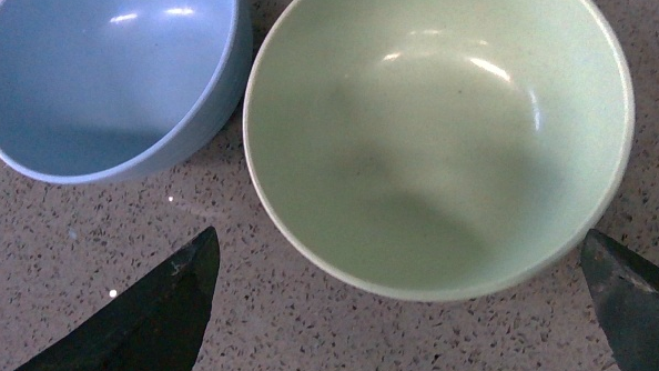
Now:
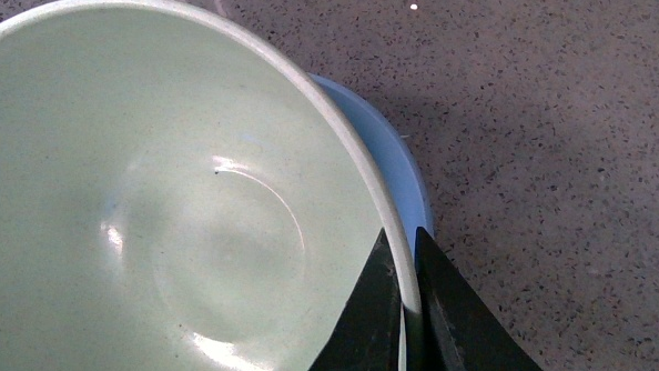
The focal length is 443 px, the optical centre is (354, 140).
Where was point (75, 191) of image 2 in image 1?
out of view
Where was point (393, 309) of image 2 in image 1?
on the gripper
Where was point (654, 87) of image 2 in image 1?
out of view
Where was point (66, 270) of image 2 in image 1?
out of view
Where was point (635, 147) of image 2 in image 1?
out of view
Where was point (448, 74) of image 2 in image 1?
out of view
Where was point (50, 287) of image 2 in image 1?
out of view
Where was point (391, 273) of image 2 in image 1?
on the gripper
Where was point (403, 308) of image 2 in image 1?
on the gripper
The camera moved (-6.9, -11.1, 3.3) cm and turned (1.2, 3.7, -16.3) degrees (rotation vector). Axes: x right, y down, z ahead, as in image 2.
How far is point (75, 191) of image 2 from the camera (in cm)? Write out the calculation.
In image 1: out of view, so can't triangulate
Depth by eye ~ 13.8 cm
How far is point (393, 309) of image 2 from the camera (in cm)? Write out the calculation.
In image 1: it moves with the camera, so can't triangulate
Depth by eye ~ 7.3 cm
